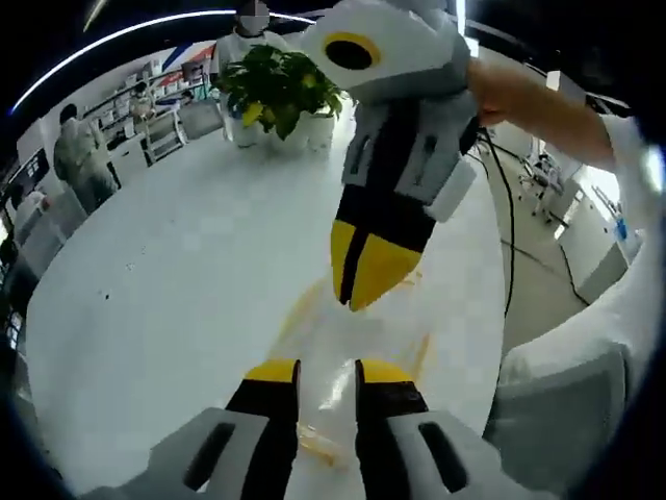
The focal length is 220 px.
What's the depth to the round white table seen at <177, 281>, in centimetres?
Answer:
28.0 cm
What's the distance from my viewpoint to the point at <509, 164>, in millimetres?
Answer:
2642 mm
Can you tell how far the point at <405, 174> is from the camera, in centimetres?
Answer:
9.1 cm
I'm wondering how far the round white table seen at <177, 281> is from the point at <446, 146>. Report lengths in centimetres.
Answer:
36.5 cm
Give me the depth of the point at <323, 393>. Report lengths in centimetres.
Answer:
19.2 cm
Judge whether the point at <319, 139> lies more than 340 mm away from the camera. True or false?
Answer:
true
